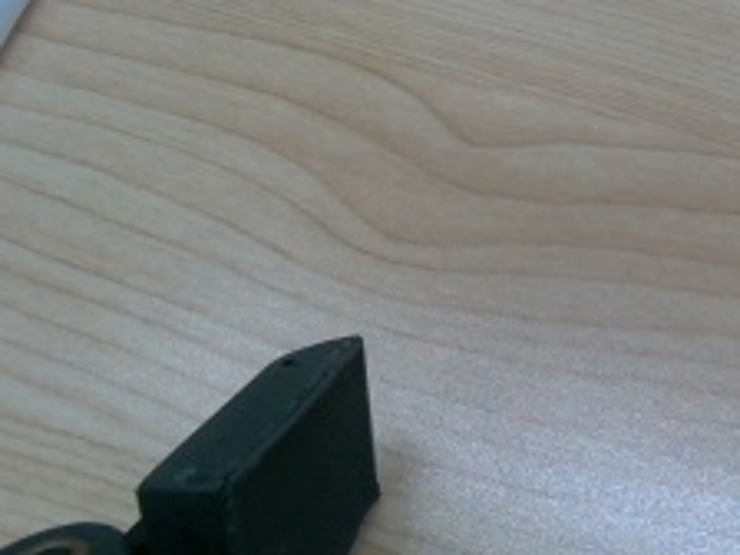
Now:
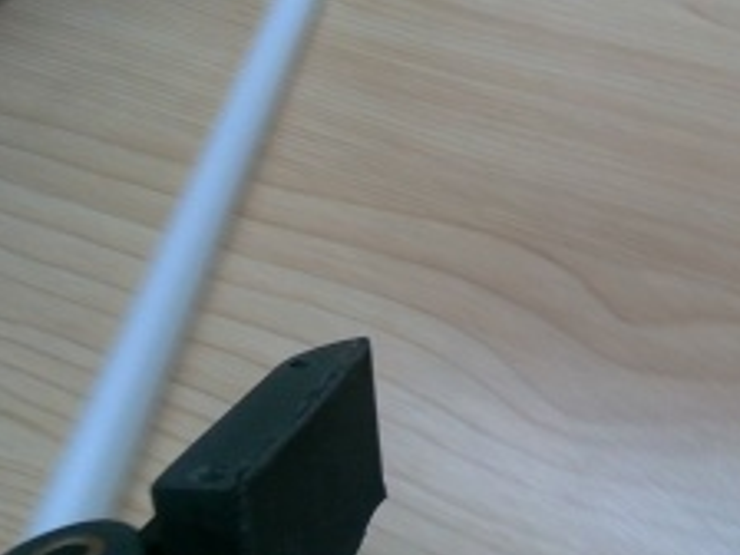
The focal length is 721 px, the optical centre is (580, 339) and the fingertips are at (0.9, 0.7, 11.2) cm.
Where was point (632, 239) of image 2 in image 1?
[486, 61]
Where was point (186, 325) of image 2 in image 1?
out of view
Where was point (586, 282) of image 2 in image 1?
[428, 103]
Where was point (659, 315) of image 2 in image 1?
[510, 138]
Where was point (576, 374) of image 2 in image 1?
[407, 197]
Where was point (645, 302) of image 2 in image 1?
[497, 125]
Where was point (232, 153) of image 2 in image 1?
out of view
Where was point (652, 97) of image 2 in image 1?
out of view
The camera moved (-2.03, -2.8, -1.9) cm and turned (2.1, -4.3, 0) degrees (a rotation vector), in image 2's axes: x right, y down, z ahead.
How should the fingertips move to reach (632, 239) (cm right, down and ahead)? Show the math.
Match in image 1: (486, 61)
Lens distortion: small
With the camera's turn undone = (486, 61) rotated by (-2.1, 4.3, 0) degrees = (541, 93)
Shift in y = 93 − 239 = -146 px
Pixels from centre = 93 − 339 = -246 px
Depth = (focal length × move down − pixels from centre × move ahead) ÷ shift = (721 × (-2.8) − (-246) × (-1.9)) ÷ (-146) = (-2018.8 − 467.4) ÷ (-146) = -2486.2 ÷ (-146) = 17.0 cm
Right of the camera = (x − centre x) × depth ÷ focal length = (632 − 580) × 17.0 ÷ 721 = 1.2 cm
Down from the camera = (y − centre y) × depth ÷ focal length = (239 − 339) × 17.0 ÷ 721 = -2.4 cm
Offset = (right, down, depth) − fingertips = (1.2, -2.4, 17.0) − (0.9, 0.7, 11.2) = (0.3, -3.1, 5.8) cm
Would the fingertips close on that exact spot? no
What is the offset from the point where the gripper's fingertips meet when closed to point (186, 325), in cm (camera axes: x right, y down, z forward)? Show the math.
Match in image 1: out of view, so can't triangulate
Depth by eye ≈ 16.4 cm
Right of the camera = (x − centre x) × depth ÷ focal length = (186 − 580) × 16.4 ÷ 721 = -9.0 cm
Down from the camera = (y − centre y) × depth ÷ focal length = (325 − 339) × 16.4 ÷ 721 = -0.3 cm
Offset = (right, down, depth) − fingertips = (-9.0, -0.3, 16.4) − (0.9, 0.7, 11.2) = (-9.9, -1.0, 5.2) cm
Would the fingertips close on that exact spot? no
